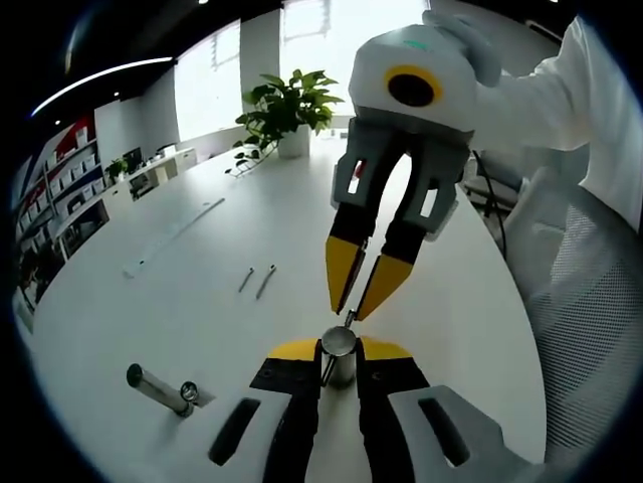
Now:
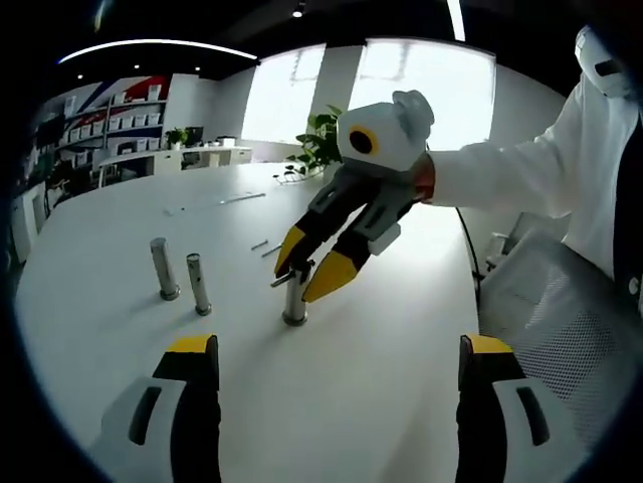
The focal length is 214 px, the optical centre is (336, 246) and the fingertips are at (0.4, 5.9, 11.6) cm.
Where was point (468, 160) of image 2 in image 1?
[502, 99]
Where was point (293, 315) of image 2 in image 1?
[341, 377]
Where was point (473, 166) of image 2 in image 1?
[505, 105]
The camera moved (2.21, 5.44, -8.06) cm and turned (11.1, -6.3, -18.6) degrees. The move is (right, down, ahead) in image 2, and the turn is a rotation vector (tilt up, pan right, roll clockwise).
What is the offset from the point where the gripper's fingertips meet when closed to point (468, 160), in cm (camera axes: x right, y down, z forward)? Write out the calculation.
In image 1: (502, 99)
Lens distortion: too large to triangulate
Depth: about 18.9 cm
Right of the camera: about 14.6 cm
Down from the camera: about -9.5 cm
Offset = (right, down, depth) - fingertips = (14.6, -9.5, 18.9) - (0.4, 5.9, 11.6) = (14.2, -15.4, 7.3) cm
Is that point where the fingertips would close? no
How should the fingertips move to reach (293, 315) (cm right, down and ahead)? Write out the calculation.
In image 1: (341, 377)
Lens distortion: too large to triangulate
Depth: about 19.4 cm
Right of the camera: about -4.0 cm
Down from the camera: about 6.6 cm
Offset = (right, down, depth) - fingertips = (-4.0, 6.6, 19.4) - (0.4, 5.9, 11.6) = (-4.4, 0.7, 7.8) cm
Is that point where the fingertips would close? no
